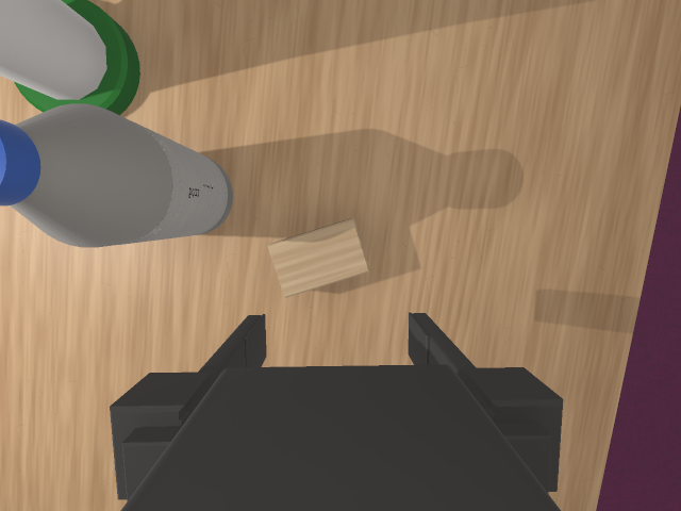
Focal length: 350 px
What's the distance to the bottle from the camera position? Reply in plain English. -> I'd say 0.147 metres.
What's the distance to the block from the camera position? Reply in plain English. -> I'd say 0.259 metres.
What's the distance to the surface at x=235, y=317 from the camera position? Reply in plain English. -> I'd say 0.303 metres.
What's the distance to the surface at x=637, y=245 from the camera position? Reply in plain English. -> I'd say 0.302 metres.
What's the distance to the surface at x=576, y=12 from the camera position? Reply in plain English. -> I'd say 0.281 metres.
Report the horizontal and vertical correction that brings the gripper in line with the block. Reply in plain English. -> Jog 0.013 metres left and 0.022 metres up.
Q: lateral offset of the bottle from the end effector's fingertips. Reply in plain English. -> About 0.097 metres left, I think.
